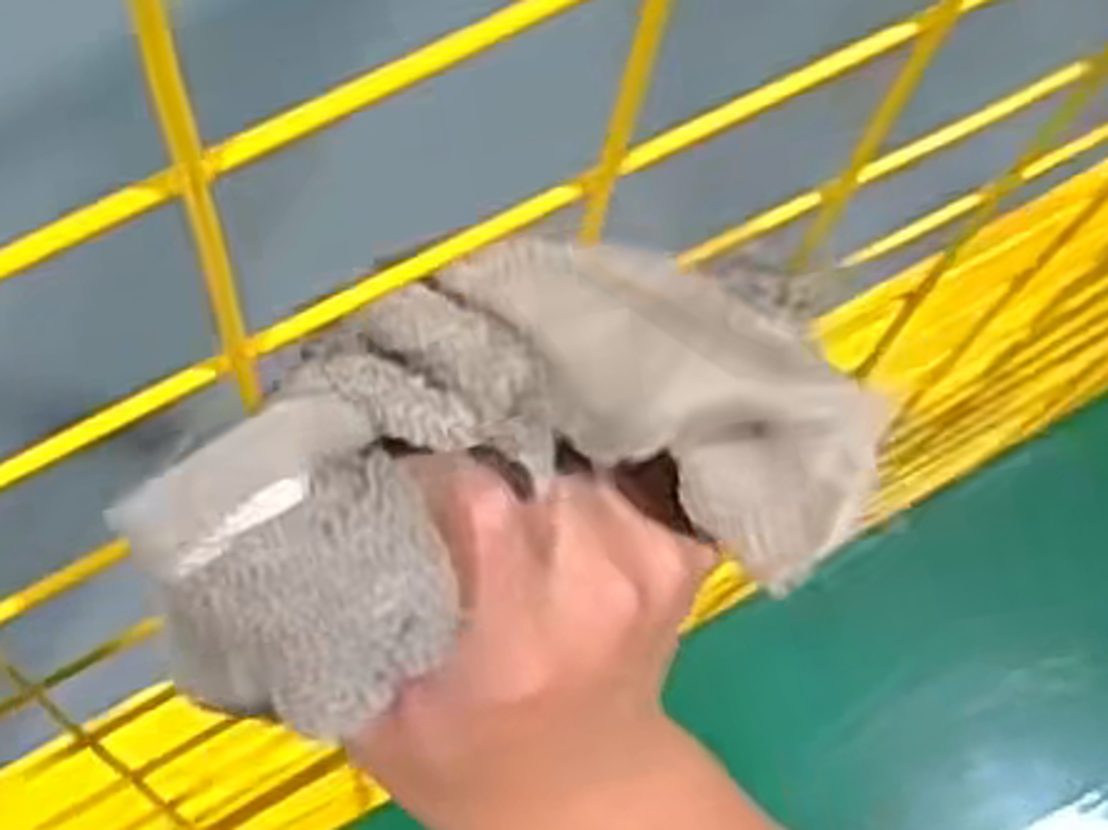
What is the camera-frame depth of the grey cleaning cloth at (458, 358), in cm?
29.7
